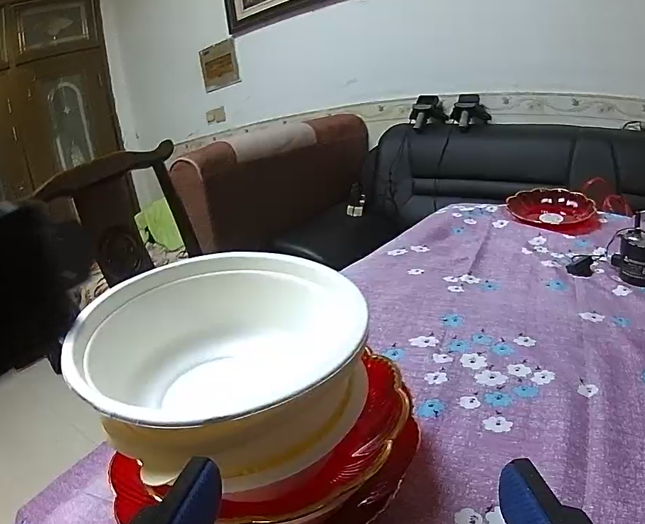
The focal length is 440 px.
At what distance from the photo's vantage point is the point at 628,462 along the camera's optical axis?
0.217 meters

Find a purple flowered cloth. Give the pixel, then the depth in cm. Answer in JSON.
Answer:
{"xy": [614, 422], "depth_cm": 25.4}

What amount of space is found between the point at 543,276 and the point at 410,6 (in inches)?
67.52

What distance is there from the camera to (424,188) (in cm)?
171.1

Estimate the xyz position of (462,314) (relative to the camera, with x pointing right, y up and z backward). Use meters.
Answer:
(0.147, -0.053, -0.439)

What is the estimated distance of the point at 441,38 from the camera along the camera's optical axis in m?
1.710

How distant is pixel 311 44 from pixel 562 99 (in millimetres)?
1239

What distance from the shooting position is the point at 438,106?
1.774 m

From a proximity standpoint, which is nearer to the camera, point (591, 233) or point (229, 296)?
point (229, 296)

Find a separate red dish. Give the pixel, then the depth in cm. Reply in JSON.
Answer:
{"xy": [555, 207], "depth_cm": 72.4}

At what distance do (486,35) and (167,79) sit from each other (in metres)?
2.106

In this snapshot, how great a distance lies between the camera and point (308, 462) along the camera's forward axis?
0.538 feet

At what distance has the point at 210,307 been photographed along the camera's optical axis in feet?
0.864

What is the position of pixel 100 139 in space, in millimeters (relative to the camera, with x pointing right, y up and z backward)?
(-1713, 1015, -2998)

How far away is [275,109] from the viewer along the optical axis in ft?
7.717

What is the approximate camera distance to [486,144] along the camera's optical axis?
5.117 feet

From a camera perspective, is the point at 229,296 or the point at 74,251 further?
the point at 229,296

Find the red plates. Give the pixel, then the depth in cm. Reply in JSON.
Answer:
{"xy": [365, 444], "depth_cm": 20.1}

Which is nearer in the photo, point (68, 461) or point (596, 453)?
point (596, 453)

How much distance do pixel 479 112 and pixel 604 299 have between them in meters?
1.460
